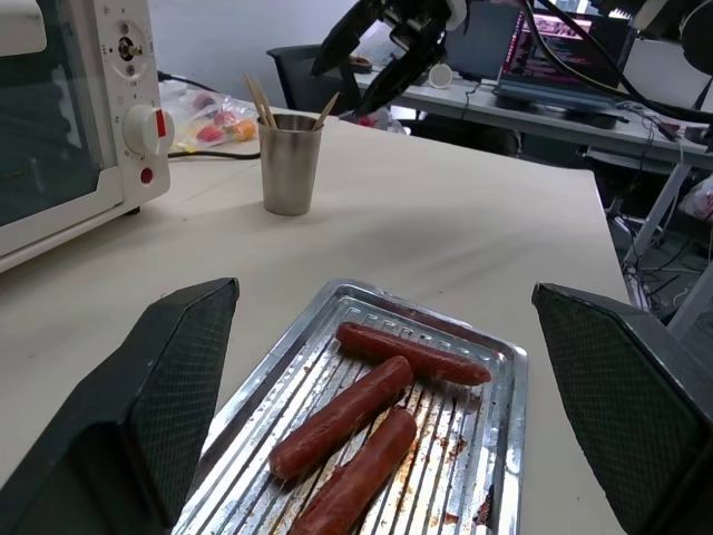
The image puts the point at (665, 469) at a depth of 6 cm.
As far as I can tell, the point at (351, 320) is 31 cm from the camera.
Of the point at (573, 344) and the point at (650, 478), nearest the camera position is the point at (650, 478).
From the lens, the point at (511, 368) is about 28 cm away.
